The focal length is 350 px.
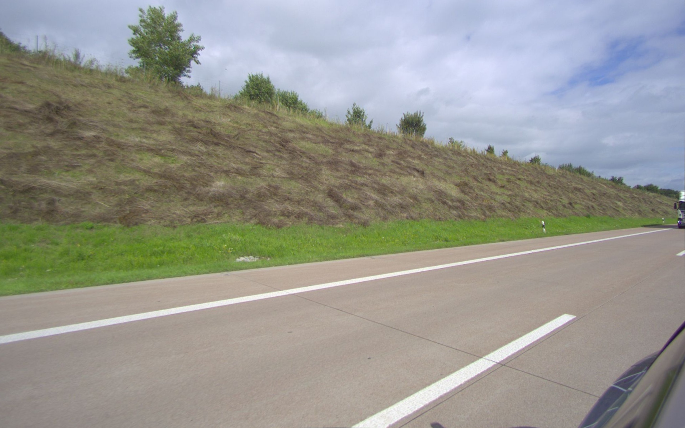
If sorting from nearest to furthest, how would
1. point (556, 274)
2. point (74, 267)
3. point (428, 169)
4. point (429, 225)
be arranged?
point (556, 274) < point (74, 267) < point (429, 225) < point (428, 169)

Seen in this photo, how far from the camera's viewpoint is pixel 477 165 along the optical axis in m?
42.6

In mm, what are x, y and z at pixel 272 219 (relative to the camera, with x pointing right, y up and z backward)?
(-2879, -427, -15535)

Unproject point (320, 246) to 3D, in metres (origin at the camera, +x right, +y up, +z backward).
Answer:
(-0.73, -1.44, -14.50)

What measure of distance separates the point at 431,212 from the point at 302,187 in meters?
9.49

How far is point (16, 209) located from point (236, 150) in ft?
35.1

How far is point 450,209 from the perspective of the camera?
25.9 meters

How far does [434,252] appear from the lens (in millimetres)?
12960

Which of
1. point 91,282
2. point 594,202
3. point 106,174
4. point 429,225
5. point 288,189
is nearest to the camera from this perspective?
point 91,282

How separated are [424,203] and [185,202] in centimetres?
1621

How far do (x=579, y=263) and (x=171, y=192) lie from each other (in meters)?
14.5

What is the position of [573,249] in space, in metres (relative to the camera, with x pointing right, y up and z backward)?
(9.49, -1.53, -14.24)

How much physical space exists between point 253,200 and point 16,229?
822 centimetres

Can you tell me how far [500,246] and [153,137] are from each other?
16953 millimetres

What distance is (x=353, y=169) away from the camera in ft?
80.2

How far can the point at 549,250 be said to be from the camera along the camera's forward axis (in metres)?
13.6

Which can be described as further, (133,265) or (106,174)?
(106,174)

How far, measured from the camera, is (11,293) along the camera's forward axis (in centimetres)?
625

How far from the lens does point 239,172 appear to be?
1790 centimetres

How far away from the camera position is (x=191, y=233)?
41.2 feet

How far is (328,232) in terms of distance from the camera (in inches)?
647

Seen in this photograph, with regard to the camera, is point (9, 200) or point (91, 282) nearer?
point (91, 282)

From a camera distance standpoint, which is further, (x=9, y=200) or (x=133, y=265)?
(x=9, y=200)
